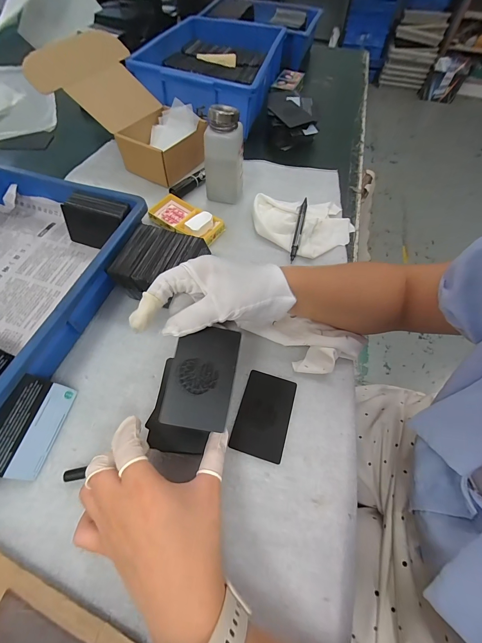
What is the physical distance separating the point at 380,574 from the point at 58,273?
56.3cm

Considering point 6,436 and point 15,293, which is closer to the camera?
point 6,436

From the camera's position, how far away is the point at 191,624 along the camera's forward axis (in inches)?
6.22

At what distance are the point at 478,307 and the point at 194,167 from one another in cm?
43.8

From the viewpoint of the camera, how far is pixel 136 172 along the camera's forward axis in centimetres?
47.7

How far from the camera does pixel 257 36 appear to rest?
2.168 ft

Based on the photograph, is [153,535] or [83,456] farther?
[83,456]

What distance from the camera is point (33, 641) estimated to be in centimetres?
20.0

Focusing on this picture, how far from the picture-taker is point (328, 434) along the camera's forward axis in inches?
11.29

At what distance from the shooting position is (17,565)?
0.22 meters

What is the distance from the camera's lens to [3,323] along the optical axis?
0.33 meters

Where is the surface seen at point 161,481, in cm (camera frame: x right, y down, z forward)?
(-5.6, 11.2, 19.4)

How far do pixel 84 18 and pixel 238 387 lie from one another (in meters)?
1.13

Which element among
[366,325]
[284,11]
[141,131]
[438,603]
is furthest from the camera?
[284,11]

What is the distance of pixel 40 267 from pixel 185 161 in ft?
0.89

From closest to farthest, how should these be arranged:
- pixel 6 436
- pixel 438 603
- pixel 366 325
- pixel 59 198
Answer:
pixel 438 603 → pixel 6 436 → pixel 366 325 → pixel 59 198

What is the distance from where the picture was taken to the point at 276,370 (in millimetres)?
319

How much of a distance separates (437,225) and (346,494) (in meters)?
1.71

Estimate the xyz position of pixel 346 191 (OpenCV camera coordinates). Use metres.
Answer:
(0.187, -0.230, 0.492)

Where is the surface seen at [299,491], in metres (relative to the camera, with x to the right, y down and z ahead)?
(0.054, 0.159, 0.260)

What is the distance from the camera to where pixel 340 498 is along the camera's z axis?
10.22 inches

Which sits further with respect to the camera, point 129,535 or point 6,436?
point 6,436

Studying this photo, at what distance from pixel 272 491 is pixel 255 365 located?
125 mm
